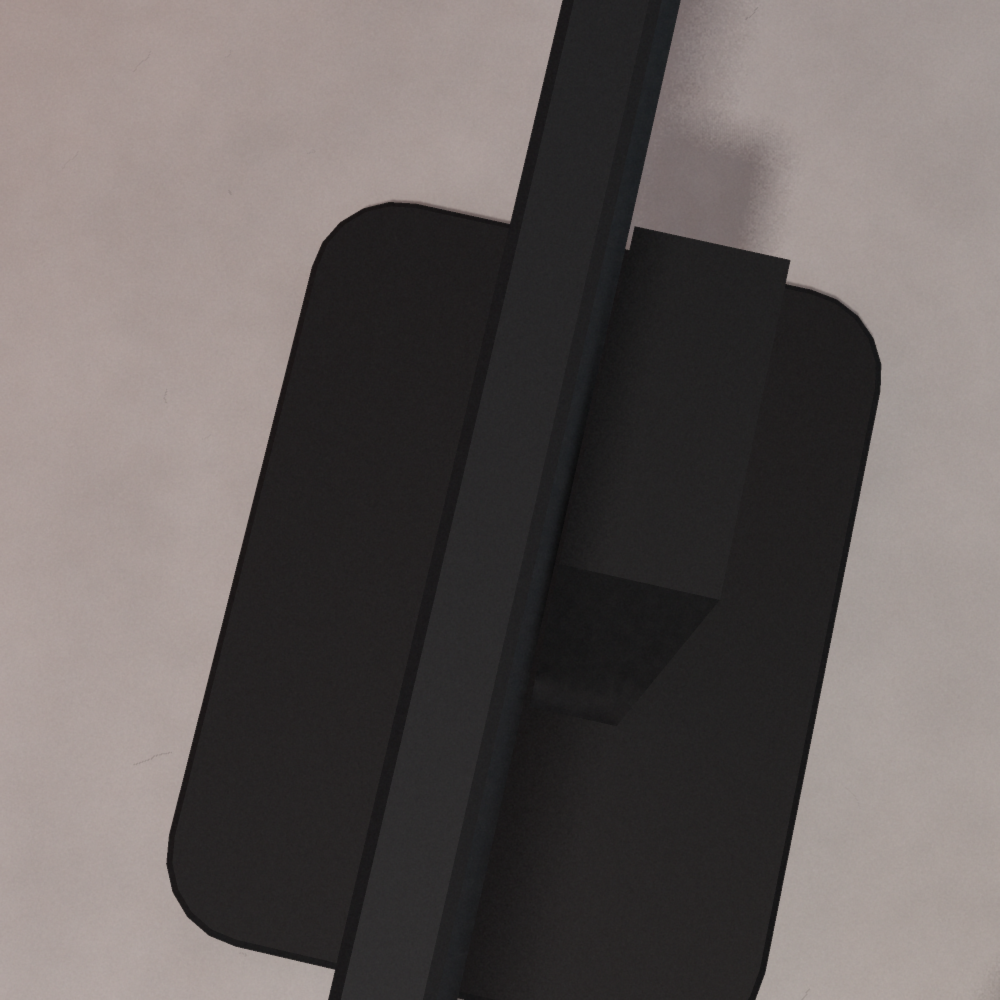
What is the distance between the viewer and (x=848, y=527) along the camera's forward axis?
58.9 cm

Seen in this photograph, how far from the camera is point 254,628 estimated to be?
583mm

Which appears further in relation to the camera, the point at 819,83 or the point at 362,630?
the point at 819,83

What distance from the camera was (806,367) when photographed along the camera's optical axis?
1.959 ft

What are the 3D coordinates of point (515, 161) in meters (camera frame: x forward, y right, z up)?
(0.618, 0.005, 0.102)

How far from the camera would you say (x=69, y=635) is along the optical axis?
23.33 inches

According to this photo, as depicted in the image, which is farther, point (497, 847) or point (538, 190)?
point (497, 847)

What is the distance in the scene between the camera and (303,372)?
0.596 m

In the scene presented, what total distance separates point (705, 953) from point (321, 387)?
0.193 meters

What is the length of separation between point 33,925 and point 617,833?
0.545 feet

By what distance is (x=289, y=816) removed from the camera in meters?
0.574

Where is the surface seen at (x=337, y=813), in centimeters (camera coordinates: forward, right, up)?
(57.4, -4.5, -8.7)

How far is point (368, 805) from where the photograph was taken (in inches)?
22.60

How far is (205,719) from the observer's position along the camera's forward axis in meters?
0.578

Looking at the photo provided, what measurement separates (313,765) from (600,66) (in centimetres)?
42.7

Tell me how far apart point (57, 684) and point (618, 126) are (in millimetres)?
453
